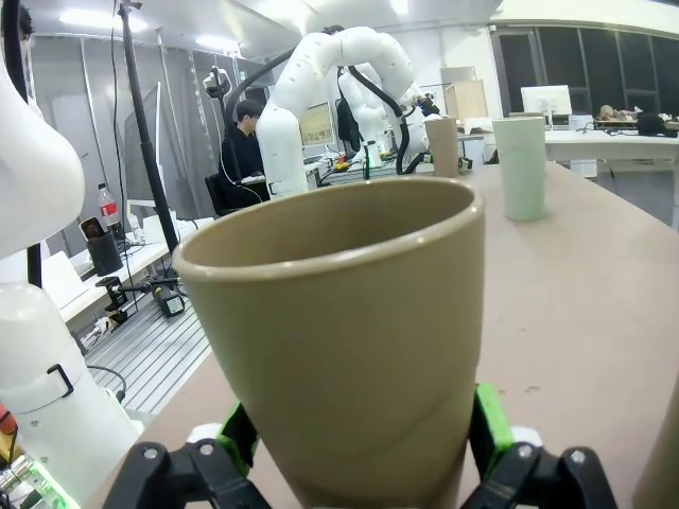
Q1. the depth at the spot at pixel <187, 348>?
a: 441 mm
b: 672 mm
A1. b

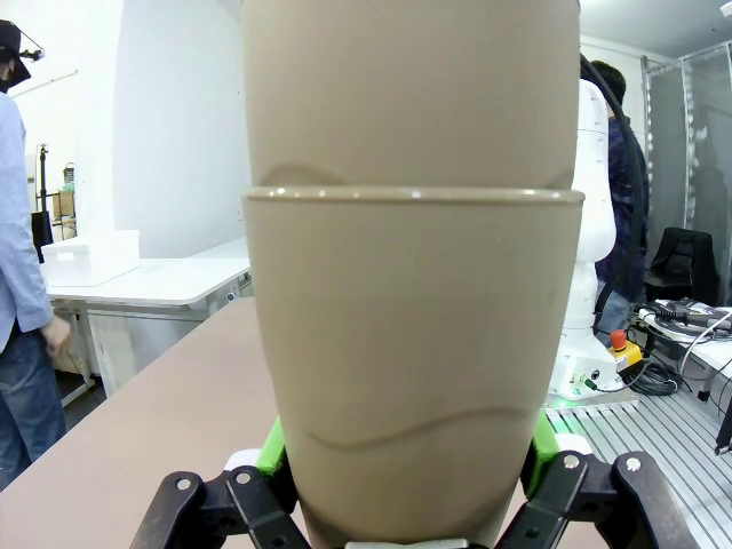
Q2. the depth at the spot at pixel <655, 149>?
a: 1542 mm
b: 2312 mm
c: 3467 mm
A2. c

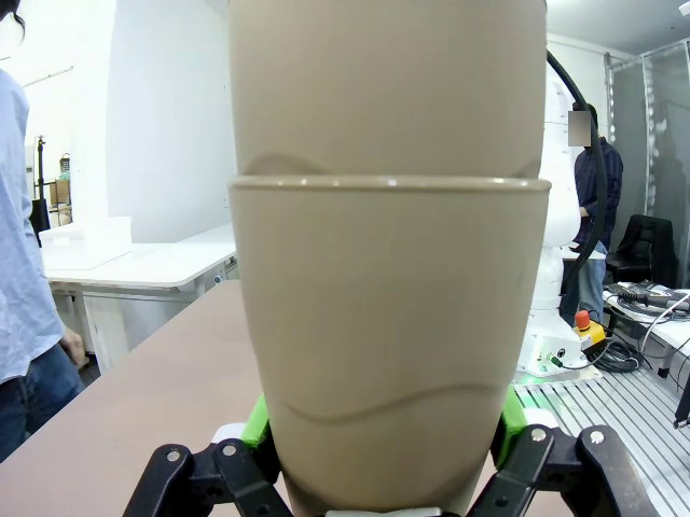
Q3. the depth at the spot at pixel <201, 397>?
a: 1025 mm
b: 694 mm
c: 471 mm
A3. c

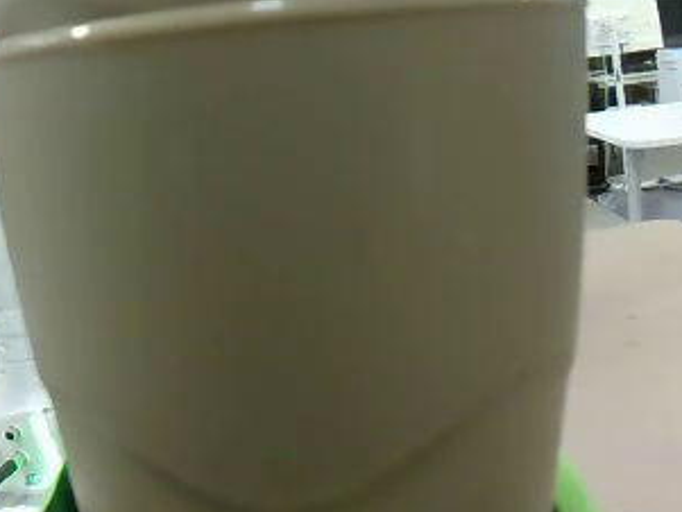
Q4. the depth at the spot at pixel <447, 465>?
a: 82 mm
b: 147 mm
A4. a

